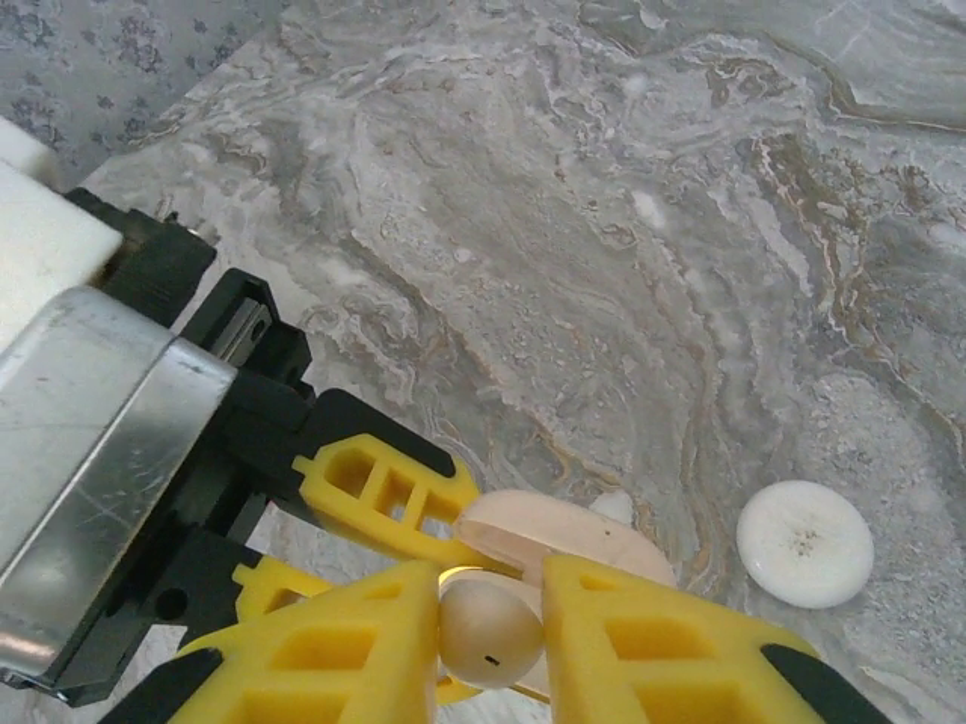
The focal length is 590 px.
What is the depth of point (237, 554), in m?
0.13
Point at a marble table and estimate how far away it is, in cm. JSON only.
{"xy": [604, 227], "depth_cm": 35.0}
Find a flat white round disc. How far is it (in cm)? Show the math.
Pixel: (805, 543)
Edges: (805, 481), (805, 607)
Size in the image = 607 - 481 = 126 px
True size ≈ 4.8 cm
Distance = focal length · true size / size in the image = 590 · 4.8 / 126 = 22.5 cm
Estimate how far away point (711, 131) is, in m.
0.36
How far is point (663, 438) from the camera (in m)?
0.28
